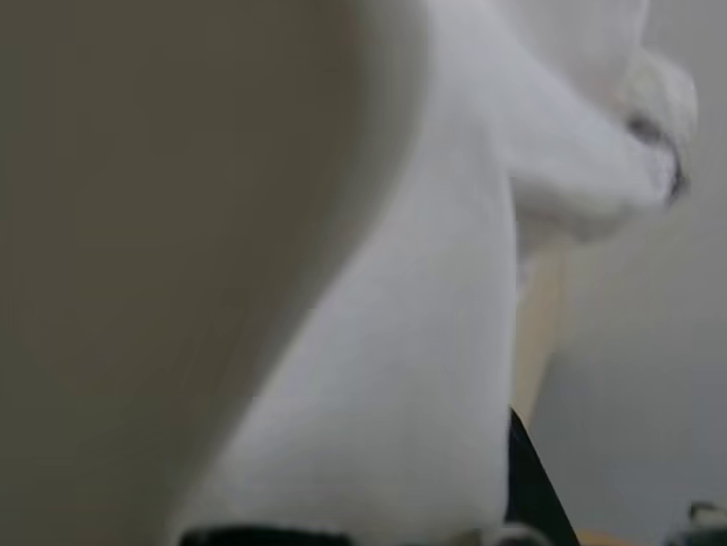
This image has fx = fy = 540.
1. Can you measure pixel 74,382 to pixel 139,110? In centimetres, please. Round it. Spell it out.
Eight centimetres
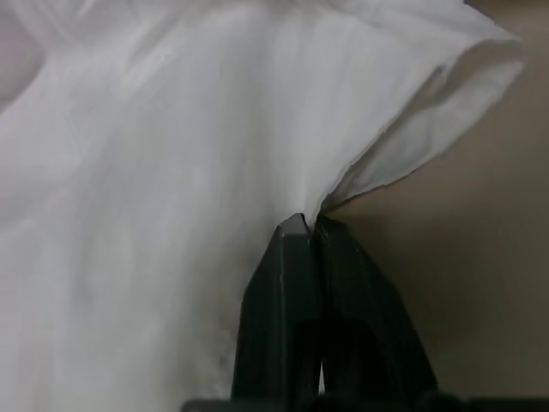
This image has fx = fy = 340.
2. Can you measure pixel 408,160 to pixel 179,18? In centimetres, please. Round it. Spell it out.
Nine centimetres
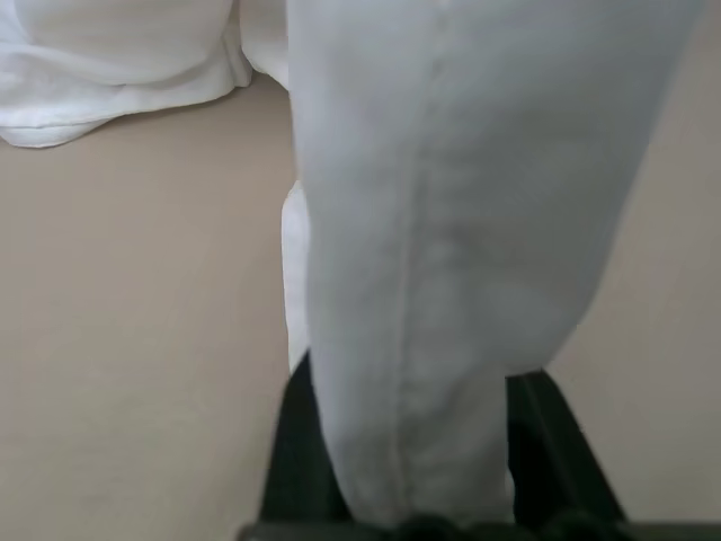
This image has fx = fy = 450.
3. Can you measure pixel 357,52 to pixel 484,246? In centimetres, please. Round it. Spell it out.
Four centimetres
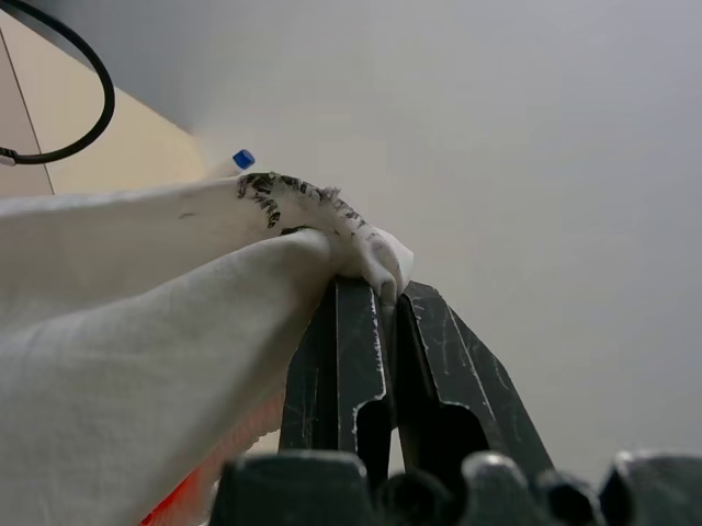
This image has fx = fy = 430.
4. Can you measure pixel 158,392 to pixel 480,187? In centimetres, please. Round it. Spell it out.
Sixty-two centimetres
